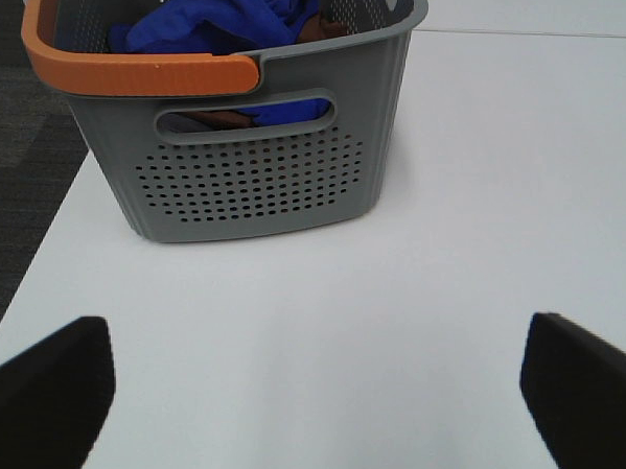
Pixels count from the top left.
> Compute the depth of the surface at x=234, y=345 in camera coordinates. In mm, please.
approximately 396 millimeters
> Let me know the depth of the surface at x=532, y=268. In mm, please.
approximately 437 millimeters
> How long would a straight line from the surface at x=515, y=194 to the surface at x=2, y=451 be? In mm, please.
approximately 481 millimeters
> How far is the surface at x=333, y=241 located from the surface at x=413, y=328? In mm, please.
approximately 105 millimeters
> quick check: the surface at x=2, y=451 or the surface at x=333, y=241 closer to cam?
the surface at x=2, y=451
